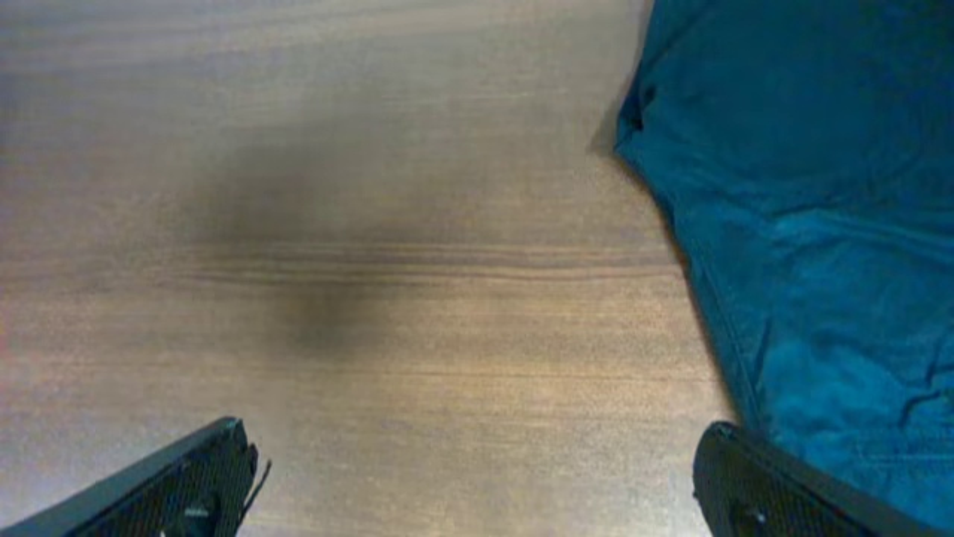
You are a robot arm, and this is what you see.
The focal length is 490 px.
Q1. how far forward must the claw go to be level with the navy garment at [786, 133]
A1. 12.2 inches

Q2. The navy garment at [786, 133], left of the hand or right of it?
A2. right

